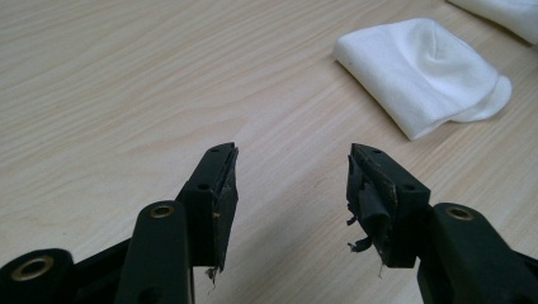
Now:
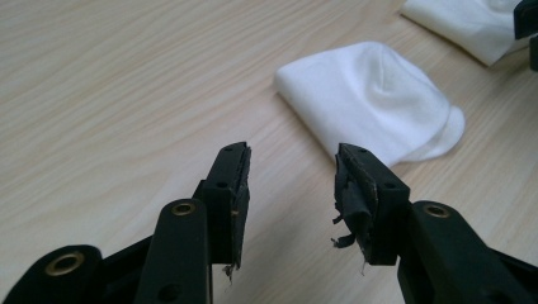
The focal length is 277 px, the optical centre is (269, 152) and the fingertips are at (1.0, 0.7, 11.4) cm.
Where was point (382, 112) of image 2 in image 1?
[433, 77]
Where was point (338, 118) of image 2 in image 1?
[396, 78]
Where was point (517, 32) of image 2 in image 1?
out of view
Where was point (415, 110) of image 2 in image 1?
[465, 76]
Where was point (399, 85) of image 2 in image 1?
[450, 53]
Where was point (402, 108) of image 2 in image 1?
[453, 74]
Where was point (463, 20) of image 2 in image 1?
[509, 3]
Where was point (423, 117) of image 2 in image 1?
[472, 82]
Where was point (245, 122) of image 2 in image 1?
[308, 83]
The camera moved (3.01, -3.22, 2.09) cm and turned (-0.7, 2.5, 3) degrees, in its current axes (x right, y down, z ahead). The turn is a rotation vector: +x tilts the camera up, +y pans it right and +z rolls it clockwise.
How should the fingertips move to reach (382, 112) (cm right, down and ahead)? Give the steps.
In image 1: (433, 77)
Lens distortion: small
Corrected for the turn = (433, 77) rotated by (0.7, -2.5, -3) degrees = (414, 67)
Parallax in y = 67 - 112 = -45 px
Pixels from centre = 67 - 152 = -85 px
Depth = (focal length * move down - pixels from centre * move ahead) / parallax = (277 * (-3.22) - (-85) * 2.09) / (-45) = (-891.94 - (-177.65)) / (-45) = -714.29 / (-45) = 15.9 cm
Right of the camera = (x - centre x) * depth / focal length = (382 - 269) * 15.9 / 277 = 6.5 cm
Down from the camera = (y - centre y) * depth / focal length = (112 - 152) * 15.9 / 277 = -2.3 cm
From the fingertips = (right, down, depth) - fingertips = (6.5, -2.3, 15.9) - (1.0, 0.7, 11.4) = (5.5, -3.0, 4.5) cm
Between the fingers? no
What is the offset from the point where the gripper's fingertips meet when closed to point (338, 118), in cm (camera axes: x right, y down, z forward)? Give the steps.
In image 1: (396, 78)
Lens distortion: small
Corrected for the turn = (396, 78) rotated by (0.7, -2.5, -3) degrees = (378, 70)
Parallax in y = 70 - 118 = -48 px
Pixels from centre = 70 - 152 = -82 px
Depth = (focal length * move down - pixels from centre * move ahead) / parallax = (277 * (-3.22) - (-82) * 2.09) / (-48) = (-891.94 - (-171.38)) / (-48) = -720.56 / (-48) = 15.0 cm
Right of the camera = (x - centre x) * depth / focal length = (338 - 269) * 15.0 / 277 = 3.7 cm
Down from the camera = (y - centre y) * depth / focal length = (118 - 152) * 15.0 / 277 = -1.8 cm
From the fingertips = (right, down, depth) - fingertips = (3.7, -1.8, 15.0) - (1.0, 0.7, 11.4) = (2.7, -2.5, 3.6) cm
Between the fingers? no
